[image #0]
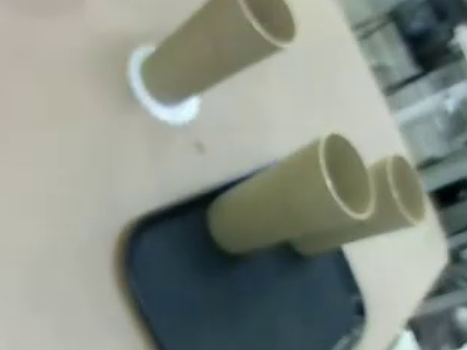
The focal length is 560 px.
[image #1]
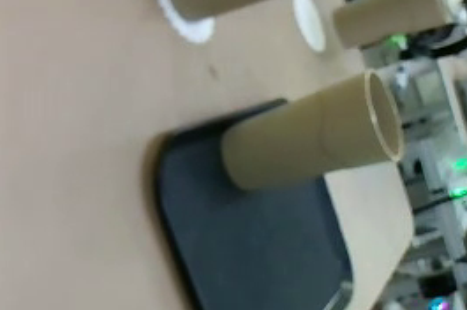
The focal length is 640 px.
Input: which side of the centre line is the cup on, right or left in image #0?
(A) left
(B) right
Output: (B)
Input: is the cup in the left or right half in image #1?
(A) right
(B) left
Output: (A)
